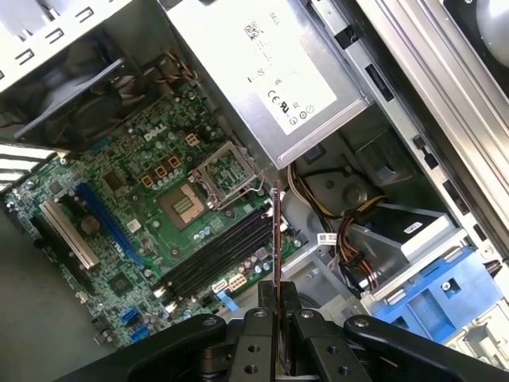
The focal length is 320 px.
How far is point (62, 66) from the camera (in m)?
0.207
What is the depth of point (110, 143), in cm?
34.9
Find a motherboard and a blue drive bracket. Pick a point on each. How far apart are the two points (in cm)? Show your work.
Motherboard: pixel (153, 222), depth: about 35.5 cm
Blue drive bracket: pixel (449, 294), depth: about 21.3 cm
Difference across the image: about 25.1 cm
Depth difference = 35.5 - 21.3 = 14.2 cm
Total distance = sqrt(difference across the image^2 + depth difference^2) = sqrt(25.1^2 + 14.2^2) = 28.8 cm
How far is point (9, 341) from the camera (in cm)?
26.0
